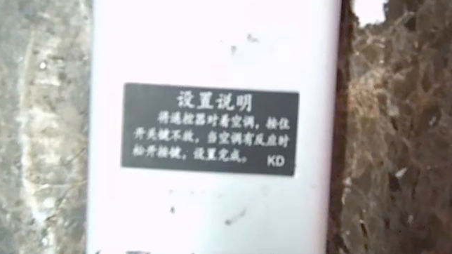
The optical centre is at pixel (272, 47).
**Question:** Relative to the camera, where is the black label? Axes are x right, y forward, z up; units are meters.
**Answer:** [-0.013, 0.101, -0.011]

